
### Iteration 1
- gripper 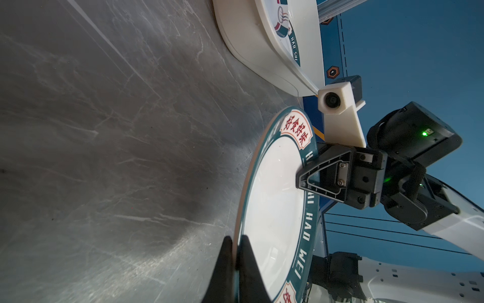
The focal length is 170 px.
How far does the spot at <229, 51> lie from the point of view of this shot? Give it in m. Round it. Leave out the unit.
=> 0.30
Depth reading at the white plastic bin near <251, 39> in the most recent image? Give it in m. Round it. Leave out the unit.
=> 0.25

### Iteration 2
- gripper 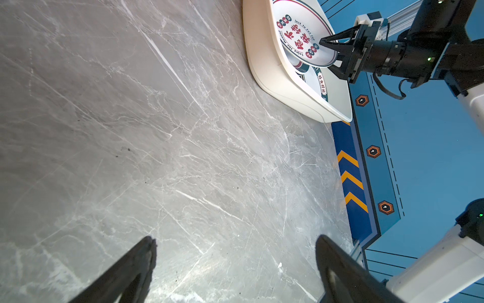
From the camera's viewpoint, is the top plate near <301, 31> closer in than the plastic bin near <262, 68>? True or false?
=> False.
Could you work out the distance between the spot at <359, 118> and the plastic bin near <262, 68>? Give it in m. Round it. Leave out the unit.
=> 0.58
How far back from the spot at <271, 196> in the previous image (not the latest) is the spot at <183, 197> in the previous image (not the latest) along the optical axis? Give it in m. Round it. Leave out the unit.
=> 0.05
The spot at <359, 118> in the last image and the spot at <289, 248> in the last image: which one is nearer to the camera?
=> spot at <289, 248> in the last image
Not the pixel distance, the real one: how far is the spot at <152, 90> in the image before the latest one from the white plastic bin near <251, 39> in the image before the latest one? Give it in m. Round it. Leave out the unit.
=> 0.16
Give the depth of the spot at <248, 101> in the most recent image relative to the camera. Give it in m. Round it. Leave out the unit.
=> 0.35
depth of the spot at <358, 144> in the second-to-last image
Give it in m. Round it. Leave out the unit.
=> 0.22
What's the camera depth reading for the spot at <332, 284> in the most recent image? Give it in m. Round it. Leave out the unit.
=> 0.08
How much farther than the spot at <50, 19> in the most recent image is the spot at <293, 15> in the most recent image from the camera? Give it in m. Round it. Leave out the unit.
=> 0.27
